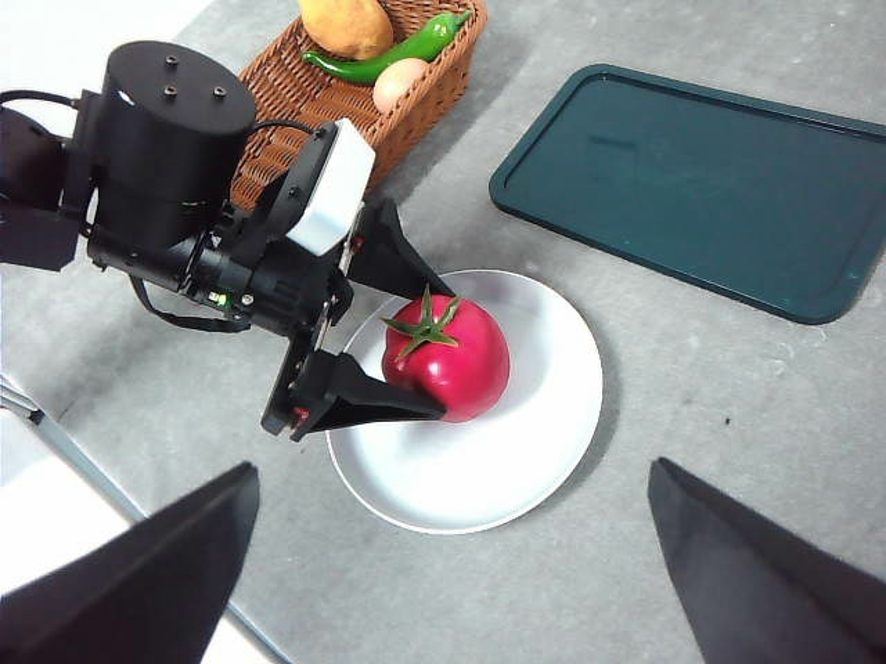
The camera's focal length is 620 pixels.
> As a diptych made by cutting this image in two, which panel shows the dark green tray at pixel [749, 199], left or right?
right
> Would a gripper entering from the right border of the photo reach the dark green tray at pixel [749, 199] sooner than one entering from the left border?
yes
